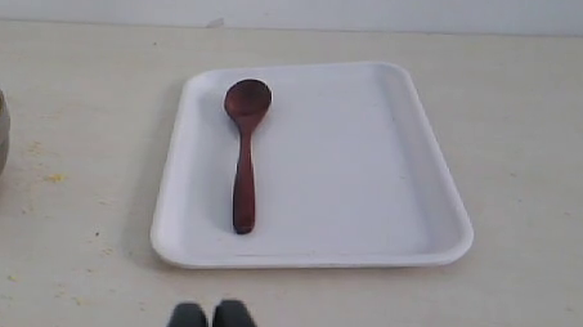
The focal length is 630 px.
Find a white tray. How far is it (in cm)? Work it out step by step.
Position in the image: (358, 191)
Opposite edges: (165, 168), (445, 163)
Span in pixels = √((445 − 165)² + (168 − 163)²) = 280 px
Actual span ≈ 19.7 cm
Depth = focal length × actual span / span in pixels = 630 × 19.7 / 280 = 44.3 cm
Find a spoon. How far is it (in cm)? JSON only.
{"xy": [249, 95], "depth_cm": 53.0}
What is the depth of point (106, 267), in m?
0.397
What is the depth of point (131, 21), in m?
0.715
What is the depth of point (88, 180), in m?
0.476
